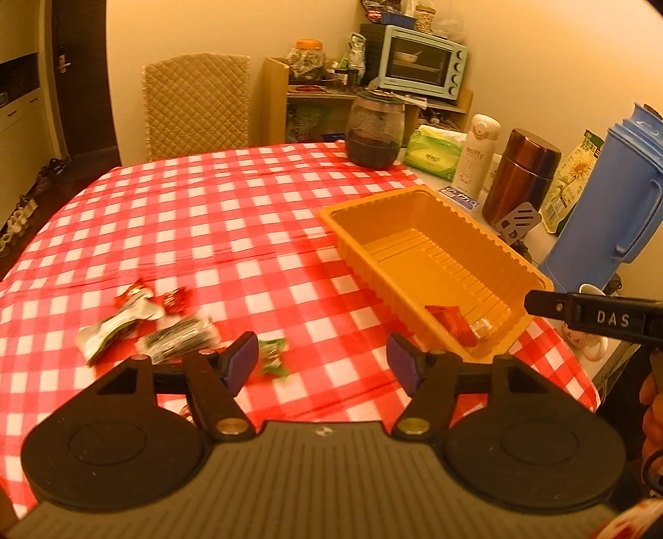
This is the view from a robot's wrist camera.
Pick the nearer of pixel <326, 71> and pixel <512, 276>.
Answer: pixel <512, 276>
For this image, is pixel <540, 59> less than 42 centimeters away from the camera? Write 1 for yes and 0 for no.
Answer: 0
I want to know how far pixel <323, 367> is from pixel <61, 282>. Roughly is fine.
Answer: approx. 38 centimeters
